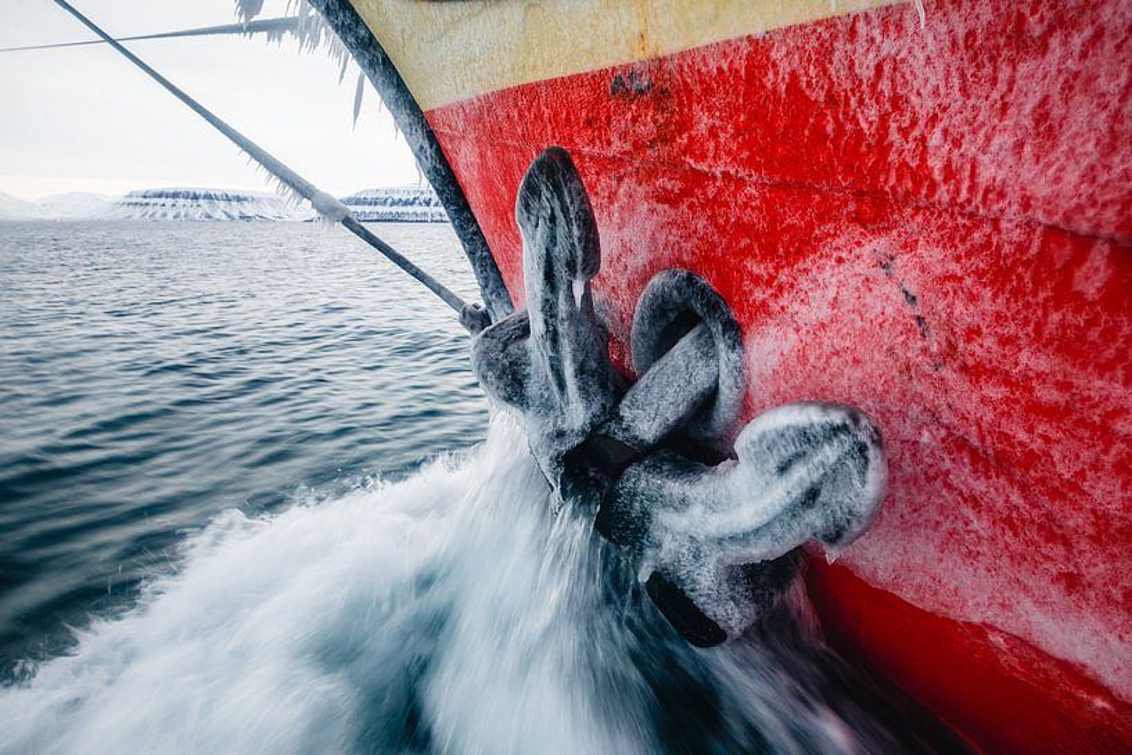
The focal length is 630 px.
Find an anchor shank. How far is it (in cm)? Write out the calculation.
Location: (668, 392)
Edge pixels: (622, 442), (714, 341)
Size in the image = sqrt((714 - 622)^2 + (442 - 341)^2) = 137 px
Physical size: about 28.0 cm
Depth = focal length * physical size / size in the image = 630 * 28.0 / 137 = 128.8 cm
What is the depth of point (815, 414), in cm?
96.4
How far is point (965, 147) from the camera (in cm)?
89.1
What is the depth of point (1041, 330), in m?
0.904
